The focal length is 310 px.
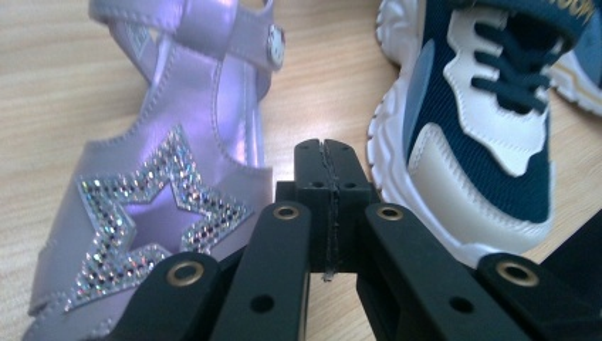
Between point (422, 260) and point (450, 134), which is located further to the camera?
point (450, 134)

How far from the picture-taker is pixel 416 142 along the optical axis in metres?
0.14

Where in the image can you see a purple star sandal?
(163, 206)

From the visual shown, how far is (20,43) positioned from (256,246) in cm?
16.5

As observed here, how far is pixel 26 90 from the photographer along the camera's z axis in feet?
0.44

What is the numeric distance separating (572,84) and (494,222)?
237 mm

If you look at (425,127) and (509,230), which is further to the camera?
(425,127)

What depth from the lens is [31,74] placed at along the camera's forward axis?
0.455ft

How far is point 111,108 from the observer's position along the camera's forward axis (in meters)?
0.14

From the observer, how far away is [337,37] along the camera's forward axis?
0.22m

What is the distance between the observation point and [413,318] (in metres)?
0.05

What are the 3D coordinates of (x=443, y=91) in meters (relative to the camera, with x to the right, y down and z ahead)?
(0.068, -0.037, 0.144)

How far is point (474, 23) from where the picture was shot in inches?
5.66

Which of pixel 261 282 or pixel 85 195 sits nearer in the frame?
pixel 261 282

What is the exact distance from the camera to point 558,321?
0.05 meters

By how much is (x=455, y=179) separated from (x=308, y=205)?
0.262 ft

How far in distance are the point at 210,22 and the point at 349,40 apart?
0.15 m

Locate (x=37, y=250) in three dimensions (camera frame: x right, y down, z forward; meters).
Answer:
(-0.093, 0.029, 0.109)
